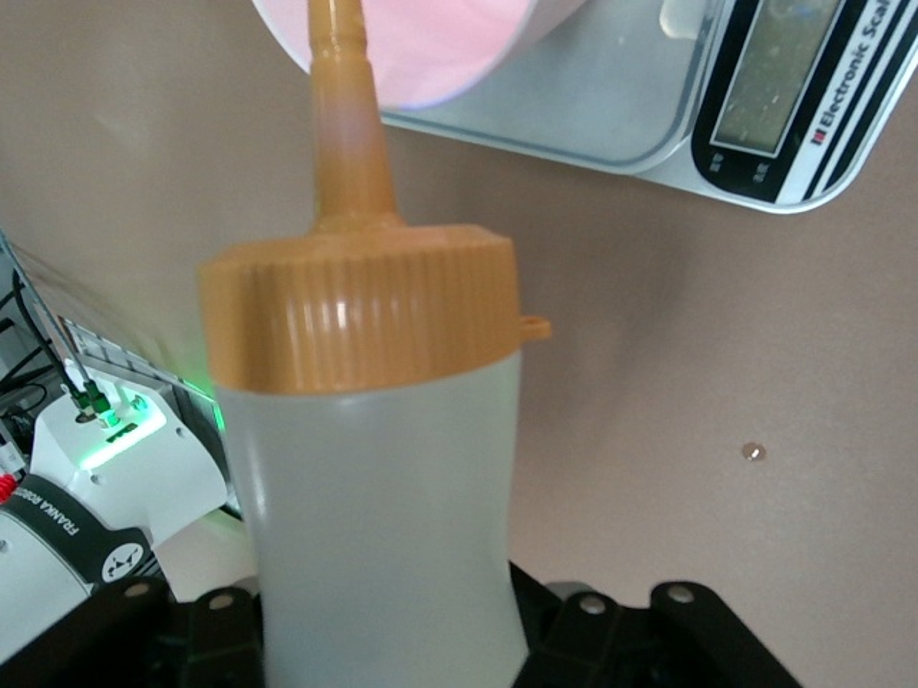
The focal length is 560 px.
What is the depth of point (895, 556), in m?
0.26
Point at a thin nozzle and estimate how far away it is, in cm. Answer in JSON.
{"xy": [346, 101], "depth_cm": 9.5}
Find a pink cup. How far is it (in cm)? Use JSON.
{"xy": [446, 43], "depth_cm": 16.9}
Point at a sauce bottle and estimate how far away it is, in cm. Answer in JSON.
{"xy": [376, 489], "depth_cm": 9.2}
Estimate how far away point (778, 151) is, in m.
0.18
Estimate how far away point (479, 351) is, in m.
0.09
